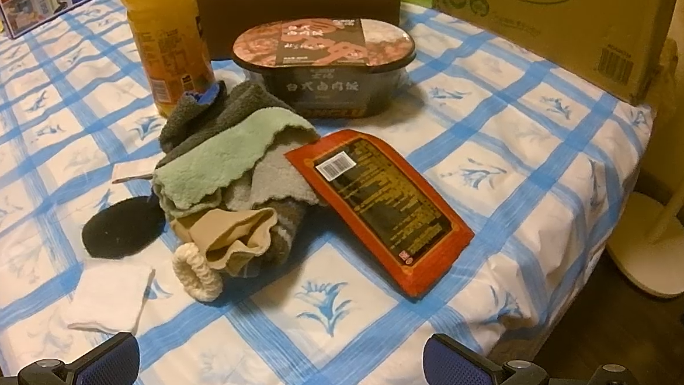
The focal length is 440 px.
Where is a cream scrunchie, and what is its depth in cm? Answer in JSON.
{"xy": [202, 283], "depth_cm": 34.6}
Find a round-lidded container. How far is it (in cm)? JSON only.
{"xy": [326, 66], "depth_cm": 44.1}
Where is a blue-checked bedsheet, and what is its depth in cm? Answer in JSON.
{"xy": [306, 359], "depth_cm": 32.0}
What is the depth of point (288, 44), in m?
0.47
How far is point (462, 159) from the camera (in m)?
0.45
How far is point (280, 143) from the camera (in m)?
0.38
